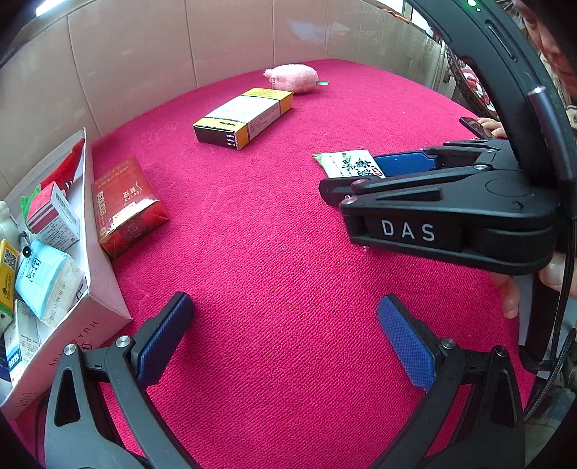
Q1. Checking: how far is point 323,73 from my camera right now?
A1. approximately 39.9 cm

Q2. Depth ordering question: point 369,299 in front of point 378,148 relative to the camera? Yes or no?
A2. yes

Q3. Estimate depth: point 237,184.
A3. approximately 18.0 cm

Q4. Say which is more distant from the camera: point 151,285 or point 272,74.
A4. point 272,74

Q5. Give me the depth of point 385,68.
A5. approximately 73.5 cm

Q6. How far is point 272,74 to point 151,285?
A6. approximately 31.0 cm

Q7. Estimate the true distance between point 369,299 and point 323,73.
A7. approximately 49.2 cm

